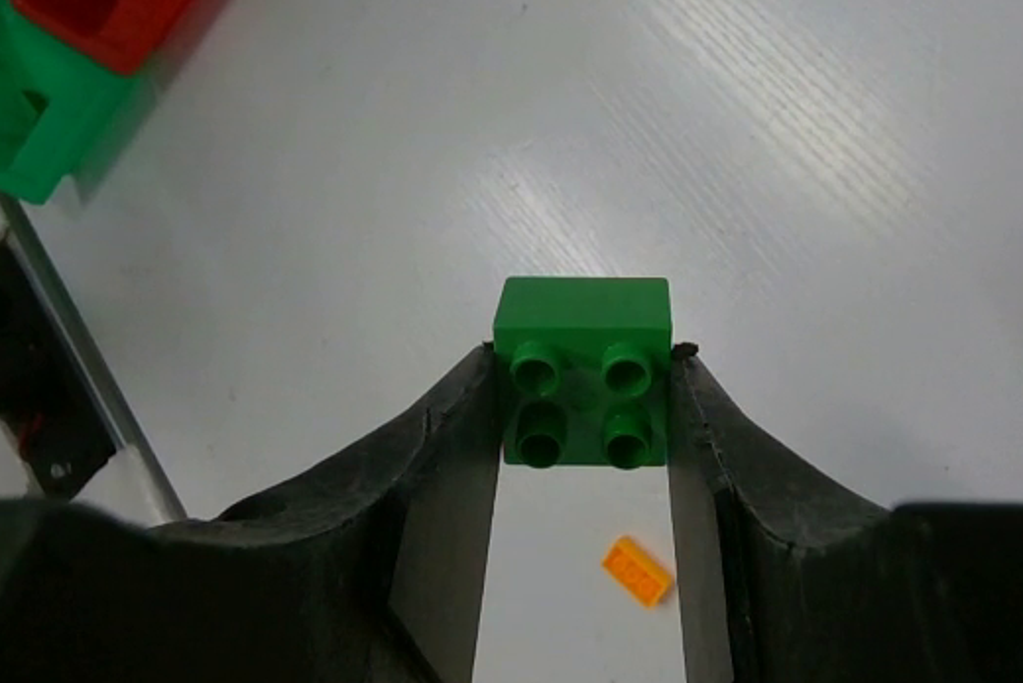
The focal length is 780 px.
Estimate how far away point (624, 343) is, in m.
0.14
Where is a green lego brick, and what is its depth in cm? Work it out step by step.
Pixel: (581, 343)
Edges: (583, 278), (583, 463)
Apparent size = 463 - 278 = 185 px
Physical size ≈ 3.5 cm
Depth = focal length · physical size / apparent size = 780 · 3.5 / 185 = 14.8 cm
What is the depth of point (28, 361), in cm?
53.4
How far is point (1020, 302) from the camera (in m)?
0.31
